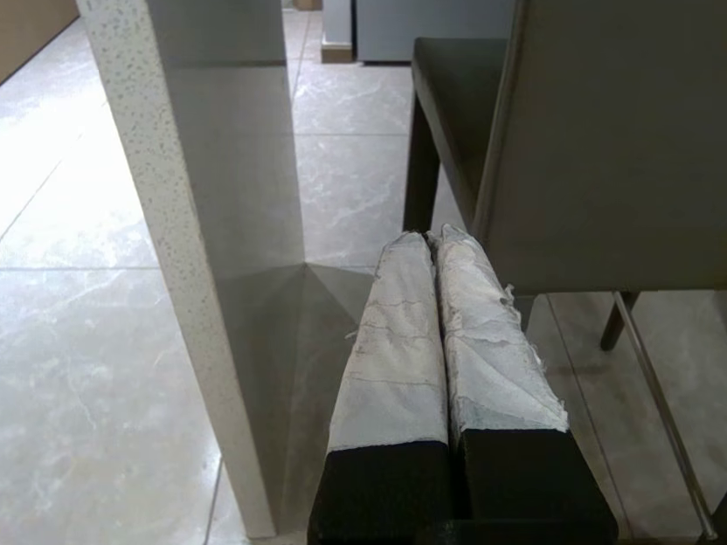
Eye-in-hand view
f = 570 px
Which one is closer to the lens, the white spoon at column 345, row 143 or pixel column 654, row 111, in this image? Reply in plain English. This photo doesn't show any white spoon.
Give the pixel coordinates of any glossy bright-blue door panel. This photo doesn't show any glossy bright-blue door panel.
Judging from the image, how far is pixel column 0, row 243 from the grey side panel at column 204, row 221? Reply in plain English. Looks like 107.1 centimeters.
